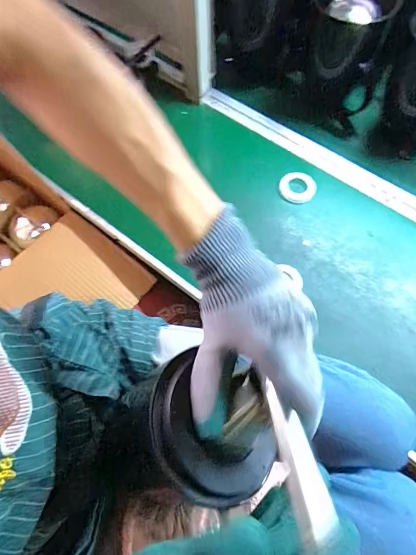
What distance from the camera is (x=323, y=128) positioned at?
2.269 ft

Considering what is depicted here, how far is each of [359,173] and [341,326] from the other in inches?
11.36

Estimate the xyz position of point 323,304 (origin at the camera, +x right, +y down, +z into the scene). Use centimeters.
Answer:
(17.5, 4.1, 52.9)

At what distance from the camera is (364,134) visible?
677 mm

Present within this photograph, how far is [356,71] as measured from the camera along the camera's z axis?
2.005ft

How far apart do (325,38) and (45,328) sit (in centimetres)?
65.1

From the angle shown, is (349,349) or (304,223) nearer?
(349,349)

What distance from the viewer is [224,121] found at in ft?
2.15

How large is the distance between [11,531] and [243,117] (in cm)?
69.6

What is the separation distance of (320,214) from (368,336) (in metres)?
0.22

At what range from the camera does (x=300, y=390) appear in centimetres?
23.2

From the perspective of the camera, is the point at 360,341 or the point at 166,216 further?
the point at 360,341

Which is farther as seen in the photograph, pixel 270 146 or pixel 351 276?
pixel 270 146

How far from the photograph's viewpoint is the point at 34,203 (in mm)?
699

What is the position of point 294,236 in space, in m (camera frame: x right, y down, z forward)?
(0.143, -0.068, 0.577)

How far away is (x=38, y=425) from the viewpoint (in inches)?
10.80

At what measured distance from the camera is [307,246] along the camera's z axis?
572mm

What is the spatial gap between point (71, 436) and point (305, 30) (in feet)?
2.40

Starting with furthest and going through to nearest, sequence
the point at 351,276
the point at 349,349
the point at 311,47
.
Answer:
the point at 311,47 > the point at 351,276 > the point at 349,349

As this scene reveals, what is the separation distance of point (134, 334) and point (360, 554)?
0.30 metres

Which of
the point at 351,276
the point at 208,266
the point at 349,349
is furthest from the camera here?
the point at 351,276

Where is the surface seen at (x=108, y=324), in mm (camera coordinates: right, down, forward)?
(-128, 60, 447)

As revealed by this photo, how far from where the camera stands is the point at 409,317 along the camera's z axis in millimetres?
527
